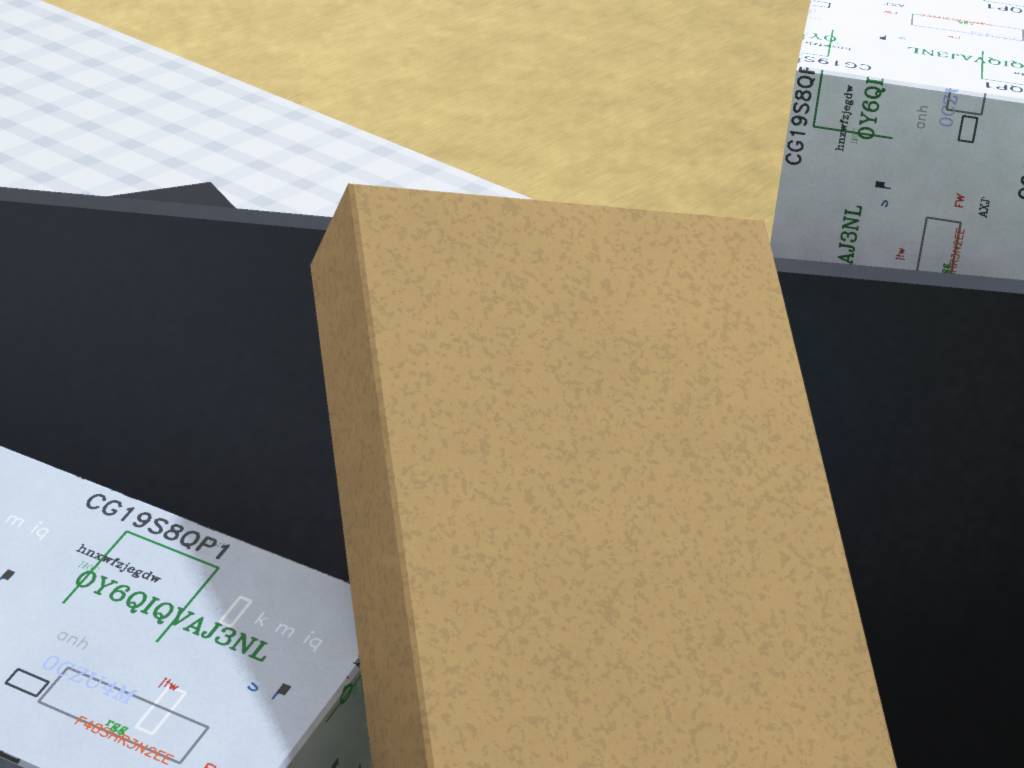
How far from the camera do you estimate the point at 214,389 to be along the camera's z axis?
0.580 meters

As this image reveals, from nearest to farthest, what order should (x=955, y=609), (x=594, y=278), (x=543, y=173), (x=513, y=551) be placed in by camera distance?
(x=513, y=551), (x=594, y=278), (x=955, y=609), (x=543, y=173)

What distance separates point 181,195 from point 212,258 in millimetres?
199

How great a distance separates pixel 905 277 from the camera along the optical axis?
563 mm

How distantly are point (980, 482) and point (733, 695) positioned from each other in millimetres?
180

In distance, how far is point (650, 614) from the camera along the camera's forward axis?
0.427m

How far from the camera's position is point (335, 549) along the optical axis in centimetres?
60.0

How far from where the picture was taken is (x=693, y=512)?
0.442m

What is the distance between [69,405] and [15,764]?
173mm

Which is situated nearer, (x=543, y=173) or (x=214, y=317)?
(x=214, y=317)

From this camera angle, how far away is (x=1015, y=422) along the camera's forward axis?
577 mm

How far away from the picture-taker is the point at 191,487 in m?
0.593

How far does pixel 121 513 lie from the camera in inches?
18.22

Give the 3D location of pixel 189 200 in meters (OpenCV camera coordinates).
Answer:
(-0.098, -0.056, 0.755)

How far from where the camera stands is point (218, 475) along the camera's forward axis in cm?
59.1

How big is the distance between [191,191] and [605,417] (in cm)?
34.1

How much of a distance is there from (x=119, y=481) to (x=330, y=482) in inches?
1.98

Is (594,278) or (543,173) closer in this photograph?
(594,278)

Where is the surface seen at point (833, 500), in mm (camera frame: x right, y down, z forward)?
(76, 28, 589)

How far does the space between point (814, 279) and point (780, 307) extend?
88 millimetres

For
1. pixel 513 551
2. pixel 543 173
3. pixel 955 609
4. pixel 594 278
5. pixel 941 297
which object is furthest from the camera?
pixel 543 173

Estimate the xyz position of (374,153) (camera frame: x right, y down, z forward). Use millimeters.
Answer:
(-56, -94, 1015)
